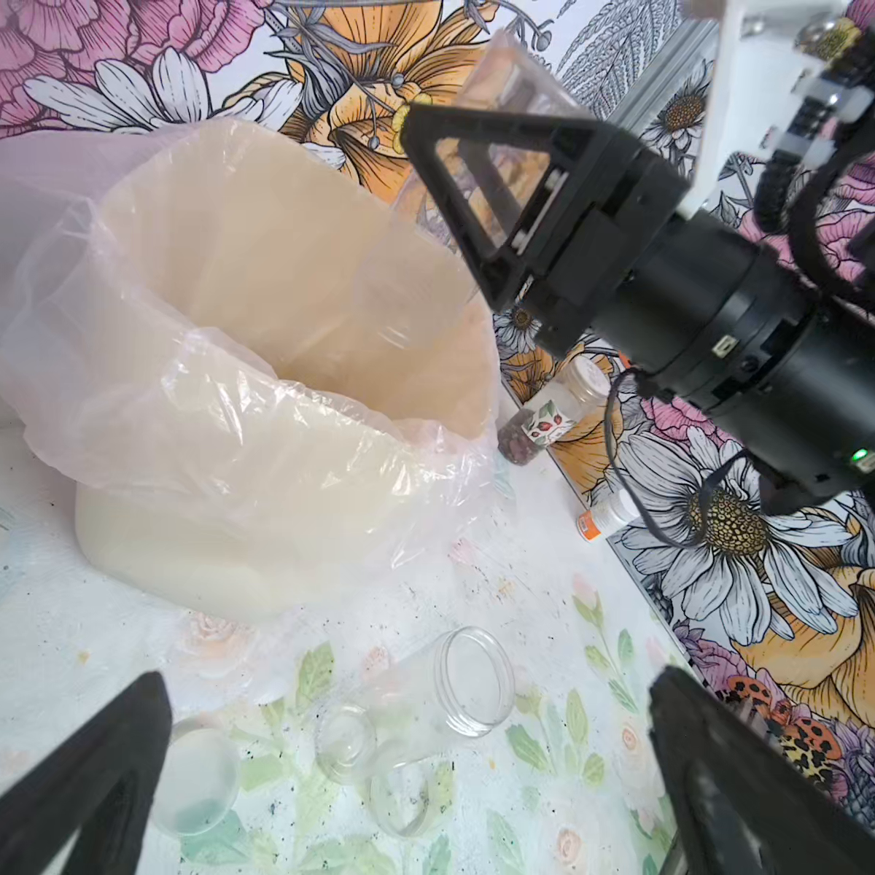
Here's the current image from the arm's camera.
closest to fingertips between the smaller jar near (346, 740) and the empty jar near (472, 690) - the empty jar
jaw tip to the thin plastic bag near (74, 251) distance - 19.4 centimetres
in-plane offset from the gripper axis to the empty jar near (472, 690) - 3.0 centimetres to the right, then 16.0 centimetres down
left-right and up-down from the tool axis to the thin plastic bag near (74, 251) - 13.0 centimetres to the left, then 5.9 centimetres up
